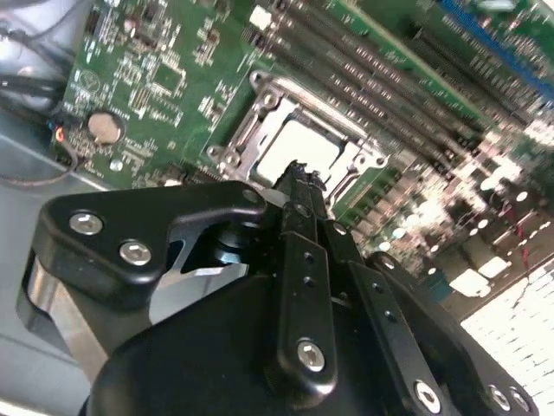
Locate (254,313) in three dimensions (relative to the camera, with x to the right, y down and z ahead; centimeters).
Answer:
(-0.4, 2.3, 7.5)

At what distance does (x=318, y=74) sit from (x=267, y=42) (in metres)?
0.033

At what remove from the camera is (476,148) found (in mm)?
203

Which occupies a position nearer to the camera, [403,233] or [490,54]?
[490,54]

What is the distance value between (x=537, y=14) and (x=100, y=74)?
8.47 inches

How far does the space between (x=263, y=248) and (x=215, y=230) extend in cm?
1.7

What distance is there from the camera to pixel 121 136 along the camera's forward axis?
0.729 feet

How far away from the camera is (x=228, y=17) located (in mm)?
186

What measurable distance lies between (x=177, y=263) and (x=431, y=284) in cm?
23.8

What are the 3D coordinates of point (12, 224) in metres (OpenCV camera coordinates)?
(-0.141, 0.010, 0.182)

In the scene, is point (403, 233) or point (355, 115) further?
point (403, 233)

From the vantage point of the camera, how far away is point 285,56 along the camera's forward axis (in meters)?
0.193

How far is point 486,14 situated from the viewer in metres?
0.152

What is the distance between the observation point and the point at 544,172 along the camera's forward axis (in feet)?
0.732

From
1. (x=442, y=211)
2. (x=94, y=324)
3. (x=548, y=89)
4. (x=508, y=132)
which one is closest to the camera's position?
(x=94, y=324)

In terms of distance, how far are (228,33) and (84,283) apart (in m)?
0.166

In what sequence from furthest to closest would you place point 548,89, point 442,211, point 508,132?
point 442,211
point 508,132
point 548,89

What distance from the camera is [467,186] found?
0.759 ft

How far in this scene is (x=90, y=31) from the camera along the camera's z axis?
0.191 m

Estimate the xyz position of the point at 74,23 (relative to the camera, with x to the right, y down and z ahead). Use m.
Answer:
(-0.121, -0.109, 0.203)

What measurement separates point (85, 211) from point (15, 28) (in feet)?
0.683

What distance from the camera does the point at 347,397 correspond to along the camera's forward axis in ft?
0.213

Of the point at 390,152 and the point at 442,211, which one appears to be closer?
the point at 390,152
